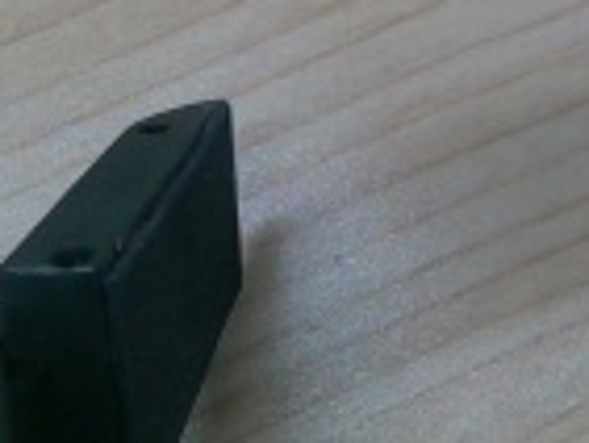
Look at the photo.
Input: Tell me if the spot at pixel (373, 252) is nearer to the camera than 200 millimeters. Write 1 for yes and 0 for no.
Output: 1
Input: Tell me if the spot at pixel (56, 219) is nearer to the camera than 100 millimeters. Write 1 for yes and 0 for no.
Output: 1
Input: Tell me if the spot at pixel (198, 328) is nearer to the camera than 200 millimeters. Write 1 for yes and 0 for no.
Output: 1
